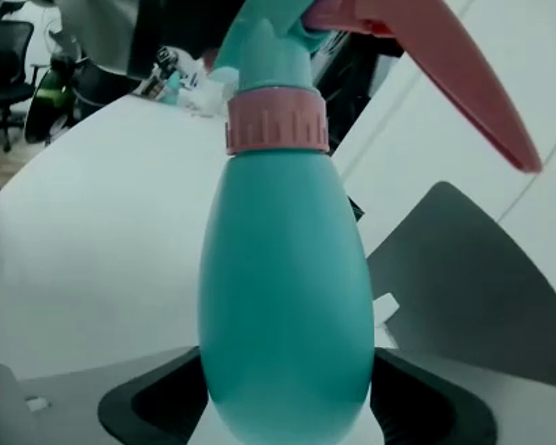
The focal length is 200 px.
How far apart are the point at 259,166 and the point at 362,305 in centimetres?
6.7

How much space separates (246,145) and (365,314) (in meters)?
0.083

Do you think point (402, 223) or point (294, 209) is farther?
point (402, 223)

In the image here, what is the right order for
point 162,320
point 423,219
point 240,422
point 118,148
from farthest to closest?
point 118,148 → point 423,219 → point 162,320 → point 240,422

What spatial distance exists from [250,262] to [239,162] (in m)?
0.040

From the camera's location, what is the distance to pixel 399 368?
0.060 m

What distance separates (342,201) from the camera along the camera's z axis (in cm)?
8.0

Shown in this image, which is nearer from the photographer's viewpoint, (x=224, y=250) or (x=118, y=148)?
(x=224, y=250)

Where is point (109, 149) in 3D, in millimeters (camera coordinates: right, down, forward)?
(-316, -141, 318)

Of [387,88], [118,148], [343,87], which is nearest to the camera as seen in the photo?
[118,148]

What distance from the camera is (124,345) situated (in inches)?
4.98

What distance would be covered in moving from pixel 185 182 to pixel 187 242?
156 millimetres

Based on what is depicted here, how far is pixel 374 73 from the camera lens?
115.3cm

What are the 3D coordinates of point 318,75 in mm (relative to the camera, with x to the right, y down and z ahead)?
(260, -1006, 1232)

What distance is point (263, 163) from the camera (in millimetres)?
75

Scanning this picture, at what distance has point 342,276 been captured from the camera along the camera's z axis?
0.070 m

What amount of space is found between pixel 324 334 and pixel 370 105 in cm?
78.3

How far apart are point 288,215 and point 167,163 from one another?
0.402 meters

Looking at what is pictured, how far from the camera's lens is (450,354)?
19.5cm

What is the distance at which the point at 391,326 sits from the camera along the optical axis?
0.920 feet

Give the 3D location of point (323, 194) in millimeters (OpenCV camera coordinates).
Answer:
(17, -10, 75)

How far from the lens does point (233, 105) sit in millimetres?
82
